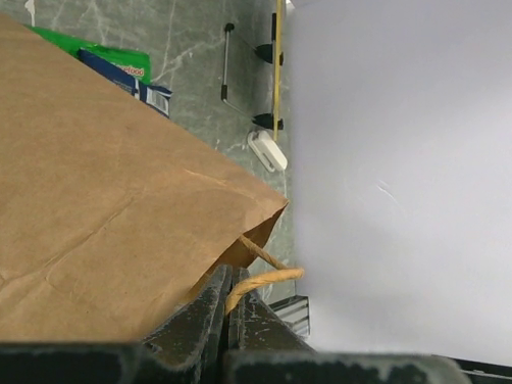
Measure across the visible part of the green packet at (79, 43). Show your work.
Actual span ≈ 15.6 cm
Edge pixels: (33, 26), (150, 70)
Span in pixels = √((150 - 33)² + (70 - 26)²) = 125 px
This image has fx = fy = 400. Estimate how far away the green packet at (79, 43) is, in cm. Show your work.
Distance = focal length · actual span / span in pixels = 400 · 15.6 / 125 = 49.9 cm
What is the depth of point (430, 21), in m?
0.806
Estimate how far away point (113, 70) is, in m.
0.488
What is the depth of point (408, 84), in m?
0.832
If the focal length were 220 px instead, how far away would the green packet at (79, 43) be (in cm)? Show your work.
Distance = focal length · actual span / span in pixels = 220 · 15.6 / 125 = 27.5 cm
